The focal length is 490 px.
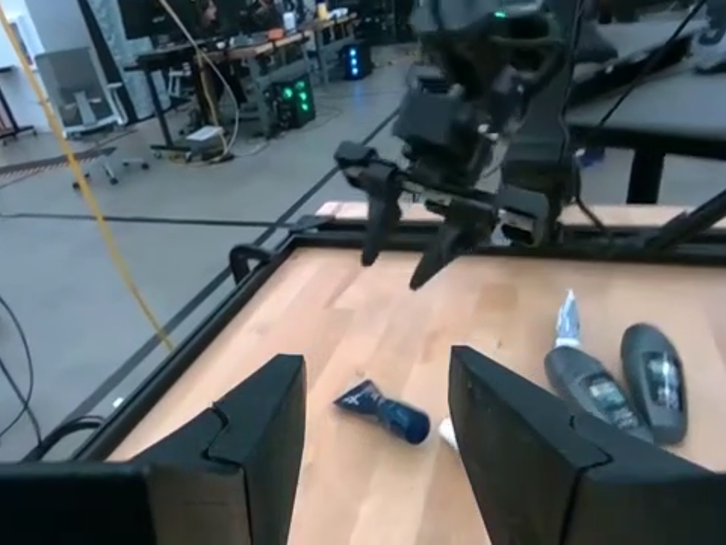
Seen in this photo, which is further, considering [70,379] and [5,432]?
[70,379]

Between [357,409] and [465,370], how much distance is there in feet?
1.263

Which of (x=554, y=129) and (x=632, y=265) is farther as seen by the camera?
(x=632, y=265)

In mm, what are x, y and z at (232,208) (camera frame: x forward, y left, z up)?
(3384, 920, 449)

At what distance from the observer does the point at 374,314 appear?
0.612m

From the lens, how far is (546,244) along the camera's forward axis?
2.188 feet

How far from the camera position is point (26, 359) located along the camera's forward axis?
2.095 meters

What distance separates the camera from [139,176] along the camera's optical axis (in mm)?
4372

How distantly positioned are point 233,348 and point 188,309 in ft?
6.012

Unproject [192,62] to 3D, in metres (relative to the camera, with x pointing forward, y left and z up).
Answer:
(4.514, 1.606, 1.971)

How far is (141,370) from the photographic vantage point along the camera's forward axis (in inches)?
76.24

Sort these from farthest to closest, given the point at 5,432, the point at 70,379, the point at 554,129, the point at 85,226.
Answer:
the point at 85,226 → the point at 70,379 → the point at 5,432 → the point at 554,129

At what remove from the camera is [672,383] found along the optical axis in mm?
420

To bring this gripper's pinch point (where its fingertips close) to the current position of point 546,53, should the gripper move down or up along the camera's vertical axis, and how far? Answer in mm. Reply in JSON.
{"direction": "up", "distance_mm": 199}

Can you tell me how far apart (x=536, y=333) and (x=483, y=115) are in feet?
0.856

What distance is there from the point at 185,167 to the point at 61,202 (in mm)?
1089

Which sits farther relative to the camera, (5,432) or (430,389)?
(5,432)

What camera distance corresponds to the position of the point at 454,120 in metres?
0.345

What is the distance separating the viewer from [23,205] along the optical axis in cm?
407.9

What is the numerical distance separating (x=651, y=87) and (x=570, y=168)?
680mm

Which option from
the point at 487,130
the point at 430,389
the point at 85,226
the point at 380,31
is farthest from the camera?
the point at 380,31

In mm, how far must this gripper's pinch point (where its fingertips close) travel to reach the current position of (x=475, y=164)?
304

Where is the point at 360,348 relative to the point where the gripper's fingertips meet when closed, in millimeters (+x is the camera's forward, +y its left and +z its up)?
(447, 6, -66)

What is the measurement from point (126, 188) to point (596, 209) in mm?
4170

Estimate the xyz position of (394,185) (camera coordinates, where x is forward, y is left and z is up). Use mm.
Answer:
(411, -25, 72)

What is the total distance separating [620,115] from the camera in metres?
0.956

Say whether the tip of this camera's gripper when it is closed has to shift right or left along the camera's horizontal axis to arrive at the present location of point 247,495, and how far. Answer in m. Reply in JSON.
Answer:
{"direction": "left", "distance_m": 0.017}
